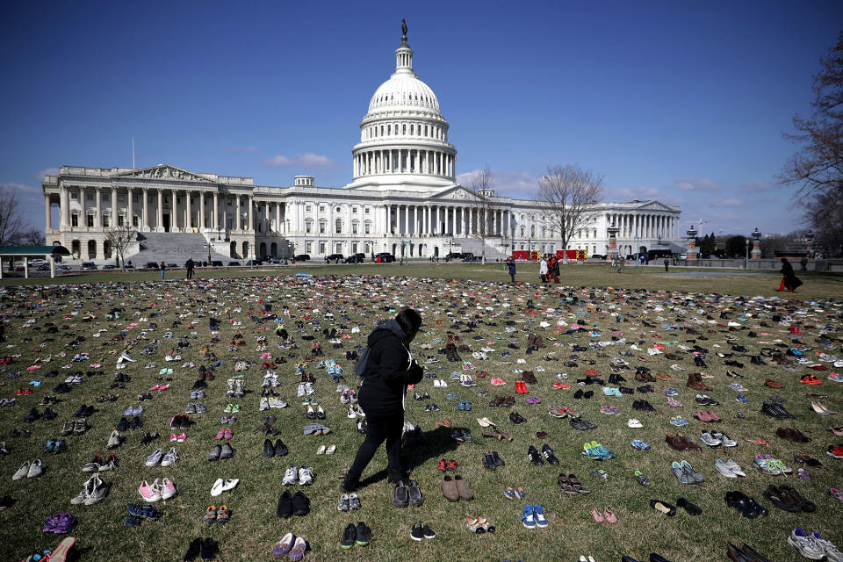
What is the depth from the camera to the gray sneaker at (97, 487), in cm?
535.5
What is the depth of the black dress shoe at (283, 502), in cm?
505.1
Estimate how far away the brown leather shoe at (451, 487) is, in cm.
539.1
